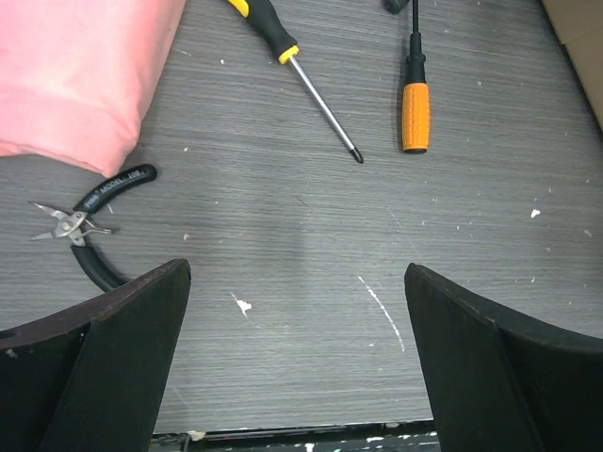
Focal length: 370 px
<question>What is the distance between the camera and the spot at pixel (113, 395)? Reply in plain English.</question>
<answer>The range from the camera to the spot at pixel (113, 395) is 89 millimeters.</answer>
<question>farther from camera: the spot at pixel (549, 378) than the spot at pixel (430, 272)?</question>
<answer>No</answer>
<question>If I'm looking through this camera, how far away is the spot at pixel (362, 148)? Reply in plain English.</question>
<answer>The spot at pixel (362, 148) has a depth from the camera of 304 millimeters.</answer>
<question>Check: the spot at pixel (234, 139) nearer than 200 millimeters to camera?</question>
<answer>No</answer>
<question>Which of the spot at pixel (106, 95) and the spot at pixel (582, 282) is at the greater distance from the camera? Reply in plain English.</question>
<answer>Of the spot at pixel (106, 95) and the spot at pixel (582, 282), the more remote from the camera is the spot at pixel (582, 282).</answer>
